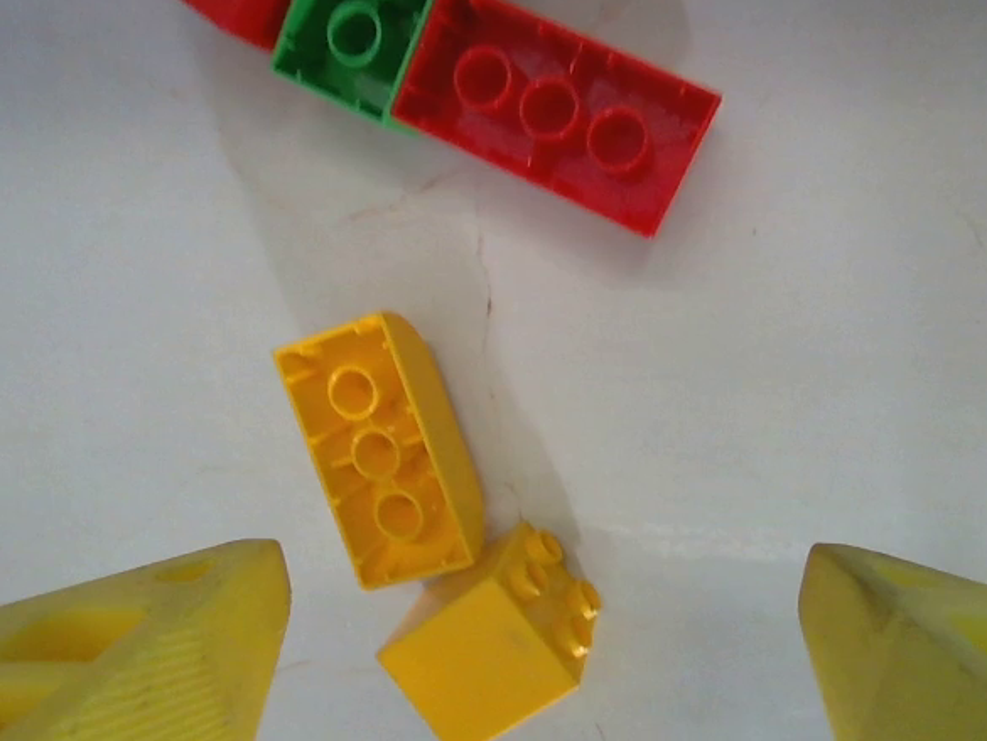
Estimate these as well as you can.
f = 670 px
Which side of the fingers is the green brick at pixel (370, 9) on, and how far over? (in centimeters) 3.9 cm left
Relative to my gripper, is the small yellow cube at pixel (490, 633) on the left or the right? Left
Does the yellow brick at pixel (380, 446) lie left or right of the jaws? Left
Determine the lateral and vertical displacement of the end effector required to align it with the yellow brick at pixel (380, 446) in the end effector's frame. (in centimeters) 4.0 cm left; 2.5 cm down
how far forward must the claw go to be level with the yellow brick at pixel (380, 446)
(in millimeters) 64 mm
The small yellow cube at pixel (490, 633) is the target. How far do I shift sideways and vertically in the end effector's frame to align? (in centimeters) 1.2 cm left; 5.3 cm down
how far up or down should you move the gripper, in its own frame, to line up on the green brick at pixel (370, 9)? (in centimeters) 7.2 cm up
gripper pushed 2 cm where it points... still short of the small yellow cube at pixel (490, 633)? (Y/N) Y
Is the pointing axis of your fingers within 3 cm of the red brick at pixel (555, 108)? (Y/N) N
